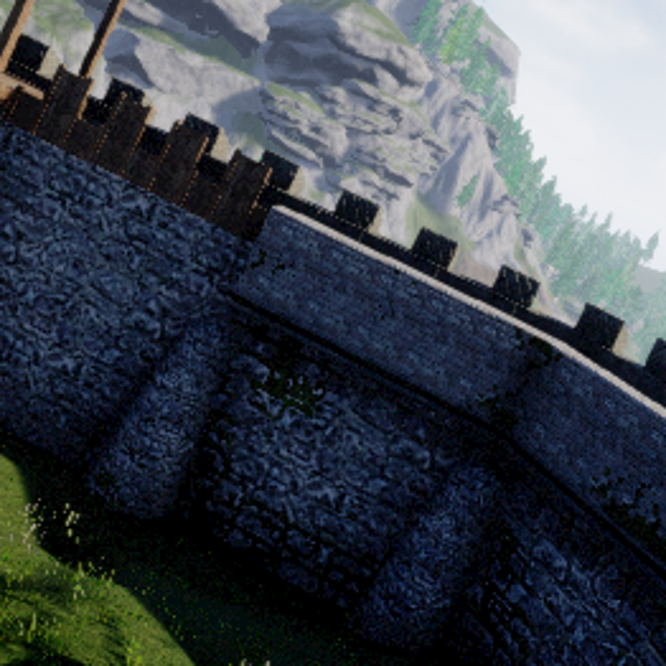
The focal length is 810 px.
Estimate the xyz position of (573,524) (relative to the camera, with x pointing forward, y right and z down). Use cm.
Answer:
(1946, 574, 436)

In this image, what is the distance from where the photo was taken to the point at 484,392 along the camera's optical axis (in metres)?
21.4

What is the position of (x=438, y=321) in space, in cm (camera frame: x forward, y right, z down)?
(2148, 289, -37)

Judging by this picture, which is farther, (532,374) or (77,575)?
(532,374)

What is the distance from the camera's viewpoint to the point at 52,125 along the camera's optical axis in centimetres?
2456

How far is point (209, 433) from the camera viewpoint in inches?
957

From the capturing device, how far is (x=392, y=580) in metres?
21.7

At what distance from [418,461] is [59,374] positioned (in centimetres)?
1062

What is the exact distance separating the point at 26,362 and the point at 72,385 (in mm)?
1567

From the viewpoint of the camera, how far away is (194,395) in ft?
77.0

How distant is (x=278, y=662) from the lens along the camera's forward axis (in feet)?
60.2

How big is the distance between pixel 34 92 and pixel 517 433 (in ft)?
59.3

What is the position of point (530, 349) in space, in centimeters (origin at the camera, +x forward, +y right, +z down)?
(2087, 518, 38)

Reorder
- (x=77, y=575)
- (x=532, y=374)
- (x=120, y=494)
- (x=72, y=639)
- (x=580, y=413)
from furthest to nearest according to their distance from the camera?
(x=120, y=494) > (x=532, y=374) > (x=580, y=413) > (x=77, y=575) > (x=72, y=639)

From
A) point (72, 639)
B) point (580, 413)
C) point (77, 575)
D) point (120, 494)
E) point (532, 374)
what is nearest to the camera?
point (72, 639)

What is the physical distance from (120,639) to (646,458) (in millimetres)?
10708

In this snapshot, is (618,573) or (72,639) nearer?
(72,639)

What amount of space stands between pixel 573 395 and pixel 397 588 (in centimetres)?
646

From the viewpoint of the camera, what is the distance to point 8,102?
24865 mm

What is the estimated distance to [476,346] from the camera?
69.8 ft

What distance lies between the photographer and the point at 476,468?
21.7 meters

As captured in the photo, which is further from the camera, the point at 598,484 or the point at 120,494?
the point at 120,494

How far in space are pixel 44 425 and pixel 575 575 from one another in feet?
50.5
